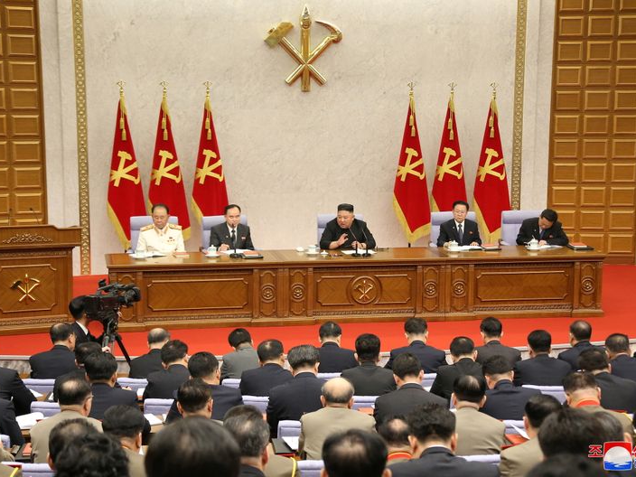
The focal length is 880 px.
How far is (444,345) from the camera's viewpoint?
313 inches

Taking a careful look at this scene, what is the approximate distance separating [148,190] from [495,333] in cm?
608

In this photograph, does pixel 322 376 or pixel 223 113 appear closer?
pixel 322 376

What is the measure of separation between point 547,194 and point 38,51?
269 inches

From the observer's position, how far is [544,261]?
888 cm

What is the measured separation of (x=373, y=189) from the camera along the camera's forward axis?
11.7 meters

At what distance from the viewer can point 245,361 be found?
19.7ft

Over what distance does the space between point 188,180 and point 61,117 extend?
172 cm

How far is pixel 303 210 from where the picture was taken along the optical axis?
11.6 meters

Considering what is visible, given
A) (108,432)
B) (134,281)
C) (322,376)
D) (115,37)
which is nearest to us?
(108,432)

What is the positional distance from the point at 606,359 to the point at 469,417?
1.40 meters

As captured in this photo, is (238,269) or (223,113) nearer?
(238,269)

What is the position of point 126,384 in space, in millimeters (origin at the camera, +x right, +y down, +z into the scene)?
(-1231, 940, 5678)

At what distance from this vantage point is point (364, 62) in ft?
37.4

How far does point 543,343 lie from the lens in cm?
582

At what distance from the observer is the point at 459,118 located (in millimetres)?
11746

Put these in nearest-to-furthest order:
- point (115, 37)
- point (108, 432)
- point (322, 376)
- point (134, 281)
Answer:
point (108, 432), point (322, 376), point (134, 281), point (115, 37)

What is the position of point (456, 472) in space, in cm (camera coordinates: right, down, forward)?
(52, 88, 328)

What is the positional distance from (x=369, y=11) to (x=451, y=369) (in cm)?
701

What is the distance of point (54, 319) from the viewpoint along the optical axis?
8.25 m

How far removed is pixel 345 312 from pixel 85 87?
14.8 ft

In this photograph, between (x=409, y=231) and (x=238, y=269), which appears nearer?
(x=238, y=269)

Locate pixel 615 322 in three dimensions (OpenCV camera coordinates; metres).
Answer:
(2.99, 0.84, 8.76)
